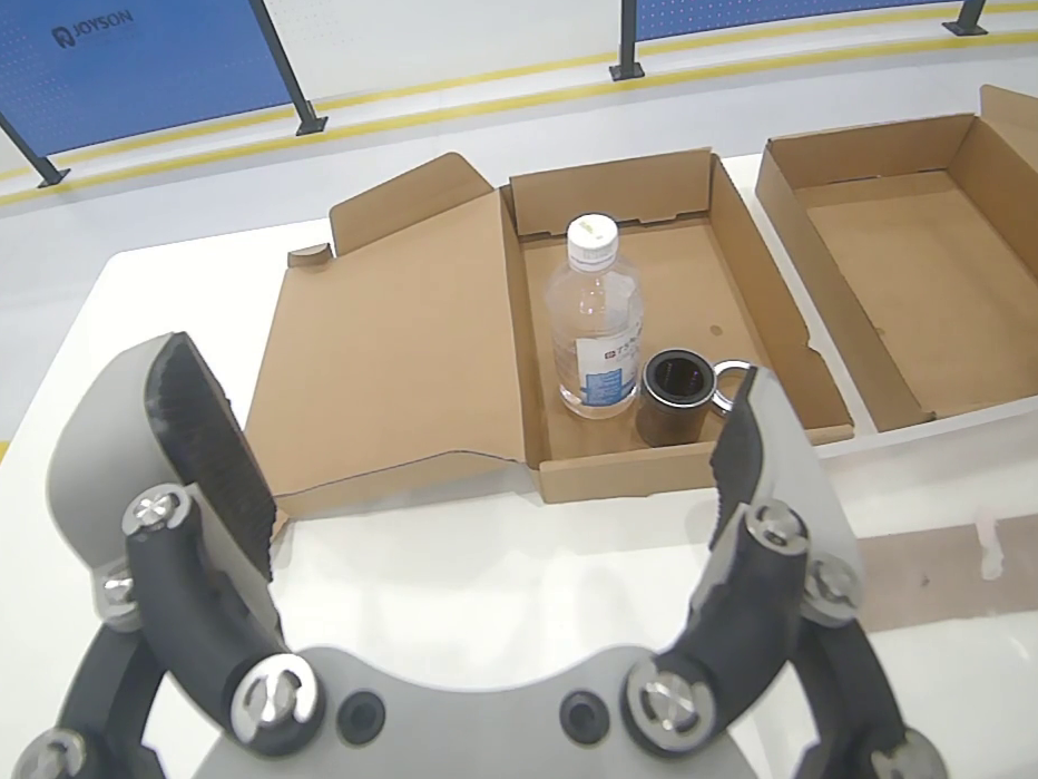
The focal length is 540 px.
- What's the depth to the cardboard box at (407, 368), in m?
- In this image, the depth of the cardboard box at (407, 368) is roughly 0.460 meters.
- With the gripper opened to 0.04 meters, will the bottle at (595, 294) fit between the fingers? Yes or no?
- No.
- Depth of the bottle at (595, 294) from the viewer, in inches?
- The camera sees the bottle at (595, 294) at a depth of 13.3 inches.
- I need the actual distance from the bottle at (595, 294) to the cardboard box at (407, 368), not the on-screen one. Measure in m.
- The cardboard box at (407, 368) lies at a distance from the bottle at (595, 294) of about 0.188 meters.
